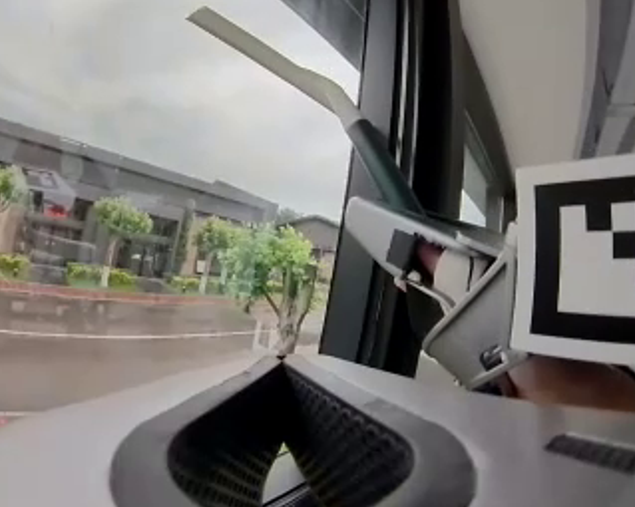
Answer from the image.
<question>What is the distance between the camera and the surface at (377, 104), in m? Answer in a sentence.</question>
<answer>Measured from the camera, the surface at (377, 104) is 0.349 m away.</answer>
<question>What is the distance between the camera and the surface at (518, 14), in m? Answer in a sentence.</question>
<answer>Measured from the camera, the surface at (518, 14) is 0.515 m away.</answer>
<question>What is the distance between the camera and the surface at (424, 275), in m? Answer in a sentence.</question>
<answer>Measured from the camera, the surface at (424, 275) is 0.157 m away.</answer>
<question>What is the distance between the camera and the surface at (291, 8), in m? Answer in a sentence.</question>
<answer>Measured from the camera, the surface at (291, 8) is 0.293 m away.</answer>
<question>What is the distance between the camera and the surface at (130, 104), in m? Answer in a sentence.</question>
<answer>Measured from the camera, the surface at (130, 104) is 0.202 m away.</answer>
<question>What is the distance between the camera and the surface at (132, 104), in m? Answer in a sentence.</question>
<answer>Measured from the camera, the surface at (132, 104) is 0.203 m away.</answer>
